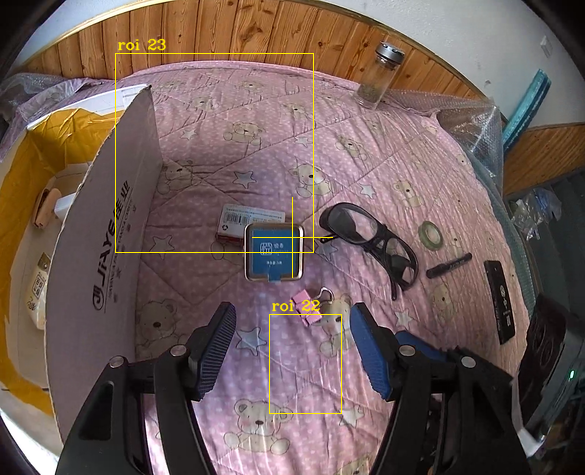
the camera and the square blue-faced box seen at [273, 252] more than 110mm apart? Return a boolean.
true
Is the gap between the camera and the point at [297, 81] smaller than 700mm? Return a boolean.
true
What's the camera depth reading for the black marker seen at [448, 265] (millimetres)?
278
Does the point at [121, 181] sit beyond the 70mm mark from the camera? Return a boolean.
true
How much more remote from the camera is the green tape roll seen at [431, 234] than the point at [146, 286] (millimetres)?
118
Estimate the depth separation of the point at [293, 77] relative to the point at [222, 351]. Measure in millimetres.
356
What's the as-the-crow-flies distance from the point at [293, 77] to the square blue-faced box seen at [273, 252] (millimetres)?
514
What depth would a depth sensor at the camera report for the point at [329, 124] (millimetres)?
373
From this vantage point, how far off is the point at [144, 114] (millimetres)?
151
